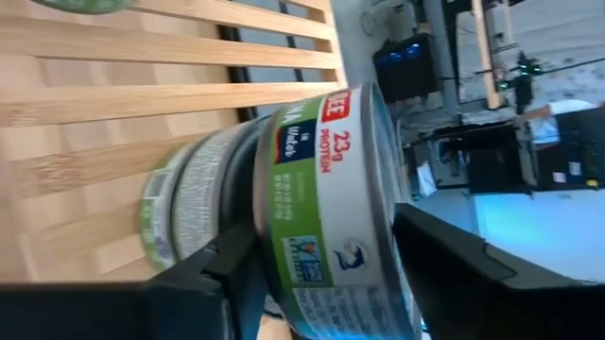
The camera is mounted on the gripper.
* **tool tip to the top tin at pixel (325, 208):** 1.0 inches
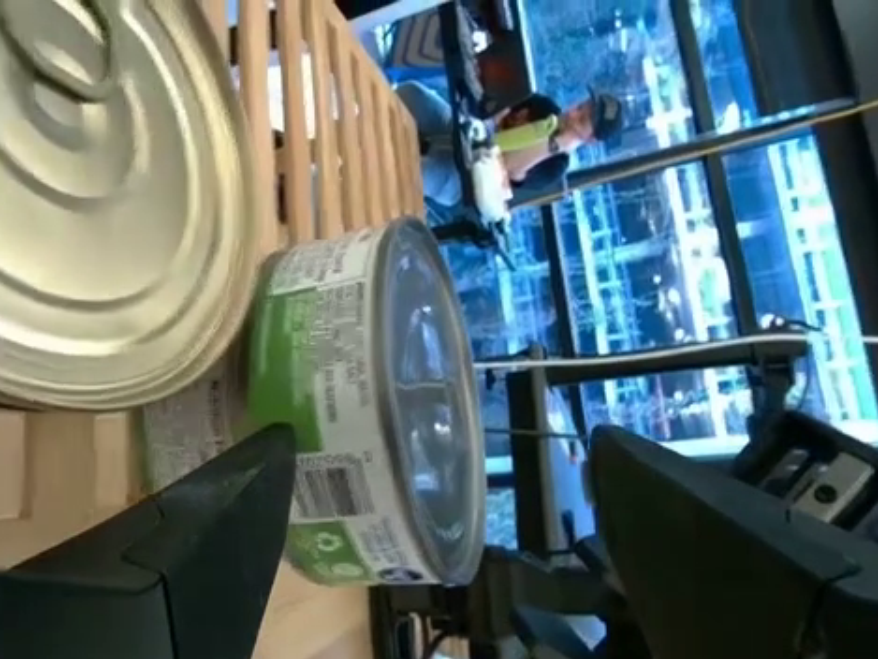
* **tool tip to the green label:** 0.8 inches
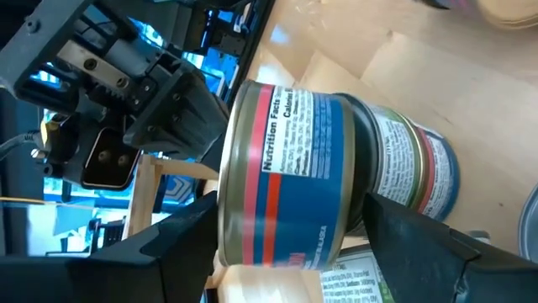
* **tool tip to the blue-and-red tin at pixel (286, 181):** 0.7 inches
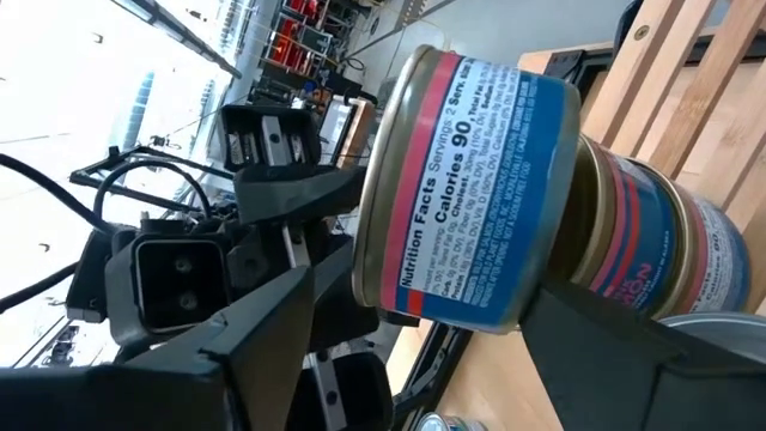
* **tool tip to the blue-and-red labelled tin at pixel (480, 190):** 1.3 inches
